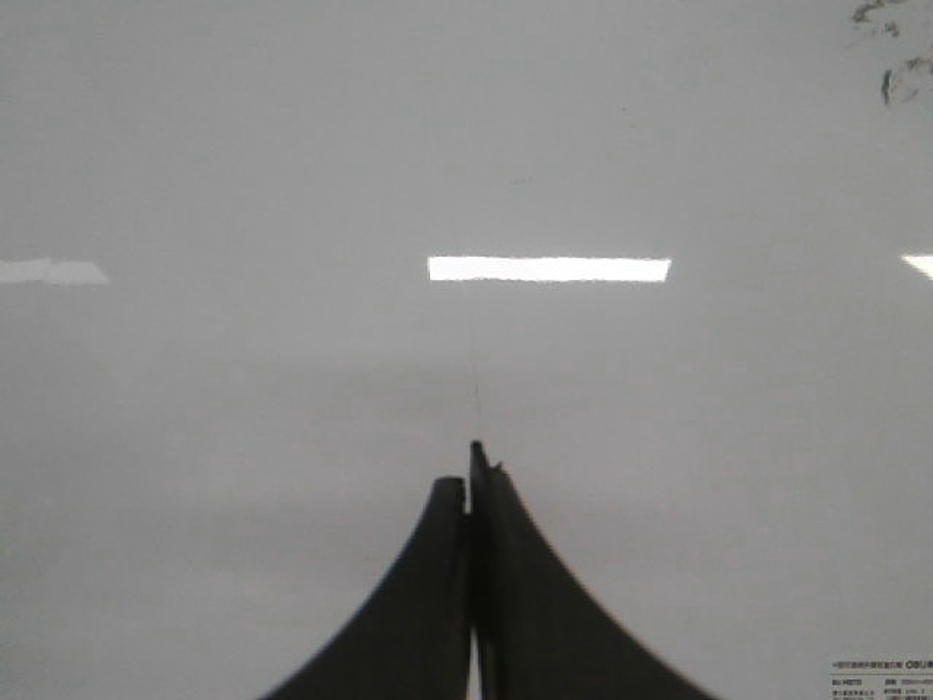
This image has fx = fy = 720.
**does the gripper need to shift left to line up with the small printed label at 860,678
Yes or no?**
no

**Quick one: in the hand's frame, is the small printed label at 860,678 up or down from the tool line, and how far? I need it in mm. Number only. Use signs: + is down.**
159

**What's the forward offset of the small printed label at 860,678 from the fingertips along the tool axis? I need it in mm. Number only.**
125

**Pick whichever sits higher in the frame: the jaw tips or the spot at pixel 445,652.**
the jaw tips

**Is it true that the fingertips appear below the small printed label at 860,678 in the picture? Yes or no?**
no

